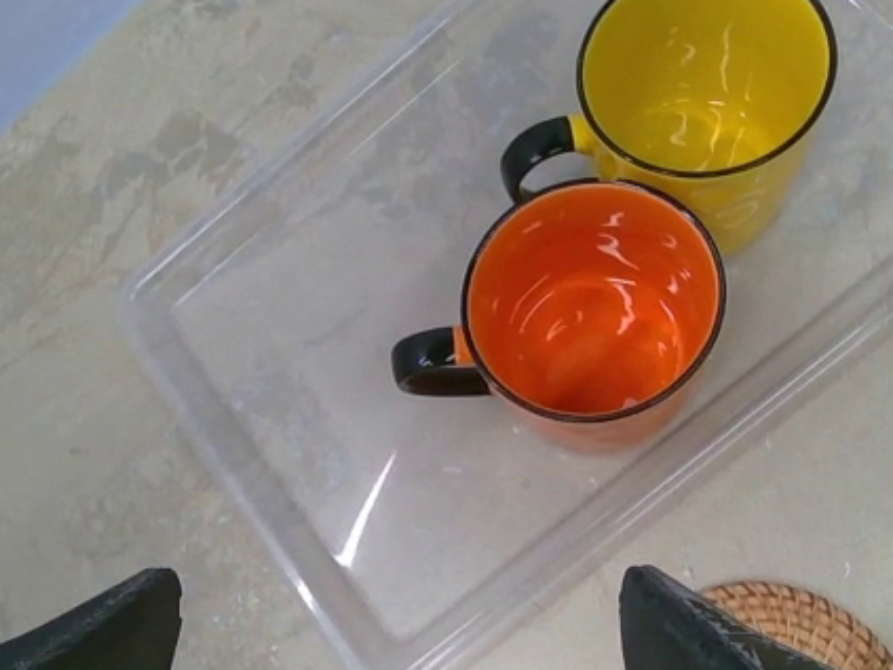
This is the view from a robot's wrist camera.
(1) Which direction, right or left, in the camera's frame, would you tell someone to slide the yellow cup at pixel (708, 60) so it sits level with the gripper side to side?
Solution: left
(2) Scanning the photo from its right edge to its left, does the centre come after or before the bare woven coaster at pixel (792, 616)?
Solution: after
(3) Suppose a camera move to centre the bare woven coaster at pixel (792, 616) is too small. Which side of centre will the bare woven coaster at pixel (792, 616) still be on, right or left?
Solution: right
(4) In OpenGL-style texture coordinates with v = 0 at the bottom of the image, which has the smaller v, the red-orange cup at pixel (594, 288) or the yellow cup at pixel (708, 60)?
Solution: the red-orange cup
